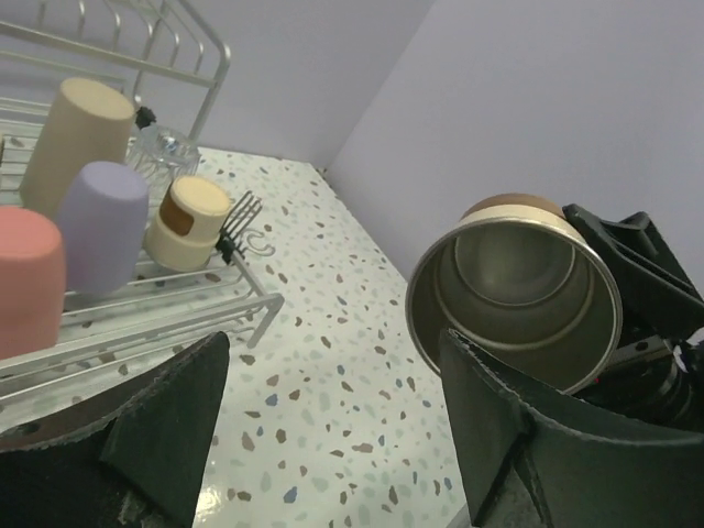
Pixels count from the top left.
**Question:** How far must the jaws travel forward to reach the level of the coral-pink cup at 33,261?
**Answer:** 10 cm.

**Question:** How much lateral travel brings the tool tip in line with the coral-pink cup at 33,261?
**Answer:** Left 20 cm.

